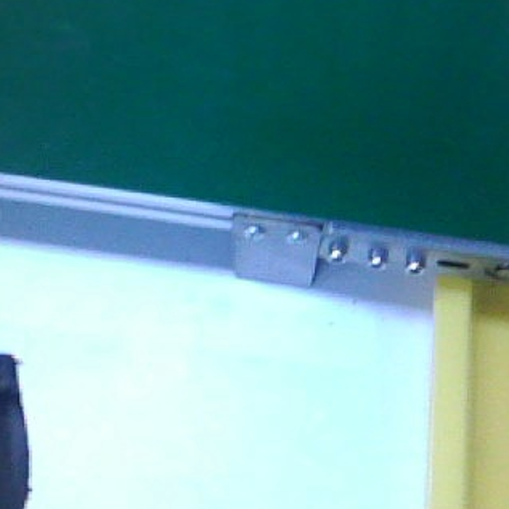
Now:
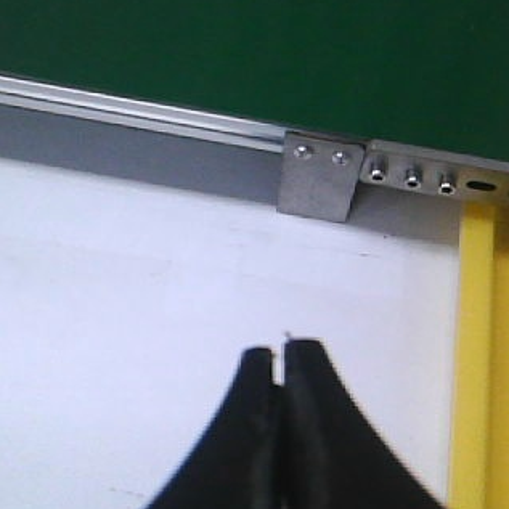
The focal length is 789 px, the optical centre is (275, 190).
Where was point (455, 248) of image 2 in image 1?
[429, 315]
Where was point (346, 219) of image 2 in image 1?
[310, 283]
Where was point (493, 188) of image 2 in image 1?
[467, 266]
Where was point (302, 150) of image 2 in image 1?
[253, 231]
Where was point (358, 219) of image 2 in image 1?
[324, 282]
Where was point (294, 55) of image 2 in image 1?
[244, 123]
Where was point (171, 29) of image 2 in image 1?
[107, 98]
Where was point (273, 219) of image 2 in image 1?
[233, 285]
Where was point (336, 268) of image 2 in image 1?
[303, 342]
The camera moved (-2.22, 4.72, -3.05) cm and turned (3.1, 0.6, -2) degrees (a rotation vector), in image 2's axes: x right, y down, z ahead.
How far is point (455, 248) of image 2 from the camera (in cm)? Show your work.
Same point in image 1: (429, 315)
Lens distortion: small
Corrected for the turn = (429, 315) rotated by (-3.1, -0.6, 2) degrees = (417, 364)
Parallax in y = 364 - 248 = 116 px
Pixels from centre = 364 - 190 = 174 px
Depth = (focal length * move down - pixels from centre * move ahead) / parallax = (789 * 4.72 - 174 * (-3.05)) / 116 = (3724.08 - (-530.7)) / 116 = 4254.78 / 116 = 36.7 cm
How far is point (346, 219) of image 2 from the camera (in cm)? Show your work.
Same point in image 1: (310, 283)
Lens distortion: small
Corrected for the turn = (310, 283) rotated by (-3.1, -0.6, 2) degrees = (298, 328)
Parallax in y = 328 - 219 = 109 px
Pixels from centre = 328 - 190 = 138 px
Depth = (focal length * move down - pixels from centre * move ahead) / parallax = (789 * 4.72 - 138 * (-3.05)) / 109 = (3724.08 - (-420.9)) / 109 = 4144.98 / 109 = 38.0 cm
